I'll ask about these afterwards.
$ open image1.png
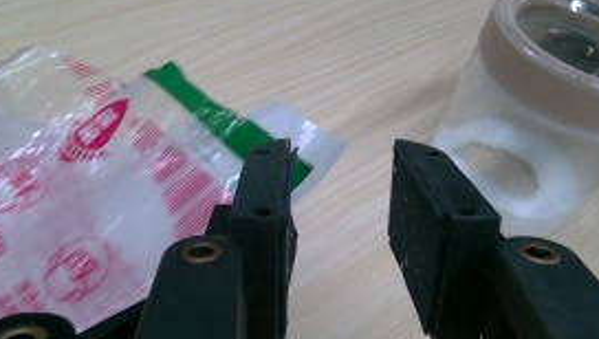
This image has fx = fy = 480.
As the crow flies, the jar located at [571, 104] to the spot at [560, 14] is 34 millimeters.
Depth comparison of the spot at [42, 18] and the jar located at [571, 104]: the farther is the spot at [42, 18].
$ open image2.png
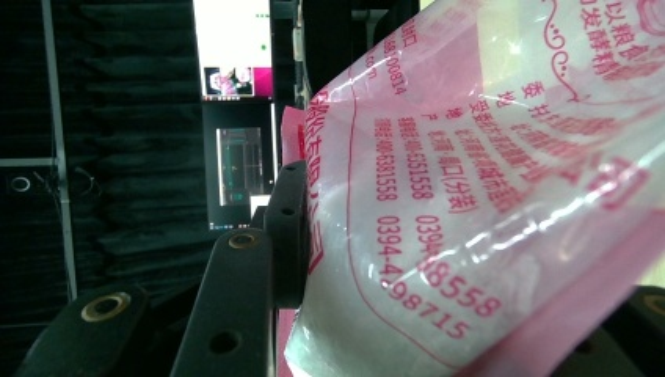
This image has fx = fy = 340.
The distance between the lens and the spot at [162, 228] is 2377 millimeters.
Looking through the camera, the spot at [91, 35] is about 2264 millimeters away.
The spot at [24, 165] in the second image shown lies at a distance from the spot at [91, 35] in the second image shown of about 972 millimeters.
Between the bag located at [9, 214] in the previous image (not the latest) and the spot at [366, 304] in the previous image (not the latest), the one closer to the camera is the bag located at [9, 214] in the previous image (not the latest).
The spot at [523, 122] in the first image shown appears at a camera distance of 193 millimeters.
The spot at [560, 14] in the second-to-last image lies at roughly 175 millimeters from the camera.
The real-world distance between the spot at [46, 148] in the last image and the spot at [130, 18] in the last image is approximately 1040 millimeters.
